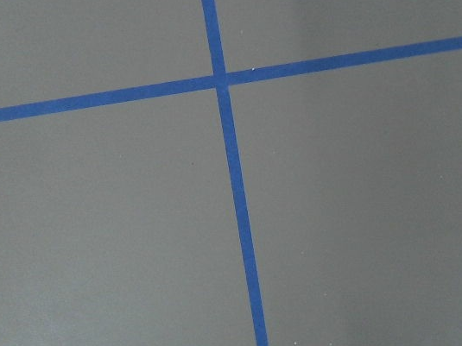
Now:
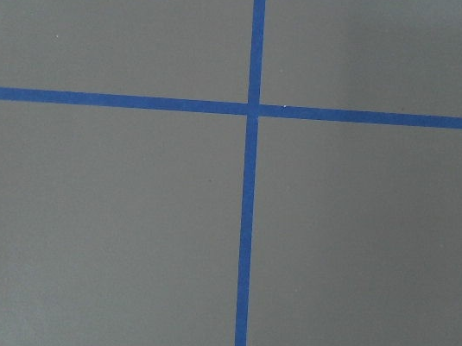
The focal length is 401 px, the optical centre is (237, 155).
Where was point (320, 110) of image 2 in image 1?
[291, 65]
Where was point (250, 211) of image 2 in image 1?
[241, 185]
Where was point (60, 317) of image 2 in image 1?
[75, 329]
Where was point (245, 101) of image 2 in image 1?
[211, 73]
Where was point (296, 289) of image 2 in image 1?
[303, 251]
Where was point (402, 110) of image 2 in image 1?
[377, 45]
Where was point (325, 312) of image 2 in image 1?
[336, 268]
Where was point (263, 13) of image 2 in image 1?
out of view
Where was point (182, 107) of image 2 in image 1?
[146, 93]
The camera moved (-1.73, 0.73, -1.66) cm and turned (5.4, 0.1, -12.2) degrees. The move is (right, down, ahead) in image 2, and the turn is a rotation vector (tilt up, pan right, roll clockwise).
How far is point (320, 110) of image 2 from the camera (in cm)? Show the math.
Same point in image 1: (291, 65)
Lens distortion: small
Without the rotation = (291, 65) rotated by (-5.4, -0.1, 12.2) degrees = (303, 117)
Shift in x = 303 - 320 = -17 px
Pixels from centre = 303 - 237 = 66 px
Depth = (focal length * move right - pixels from centre * move ahead) / shift = (401 * (-1.73) - 66 * (-1.66)) / (-17) = (-693.73 - (-109.56)) / (-17) = -584.17 / (-17) = 34.4 cm
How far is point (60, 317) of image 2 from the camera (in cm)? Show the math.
Same point in image 1: (75, 329)
Lens distortion: small
Without the rotation = (75, 329) rotated by (-5.4, -0.1, 12.2) degrees = (29, 335)
Shift in x = 29 - 60 = -31 px
Pixels from centre = 29 - 237 = -208 px
Depth = (focal length * move right - pixels from centre * move ahead) / shift = (401 * (-1.73) - (-208) * (-1.66)) / (-31) = (-693.73 - 345.28) / (-31) = -1039.01 / (-31) = 33.5 cm
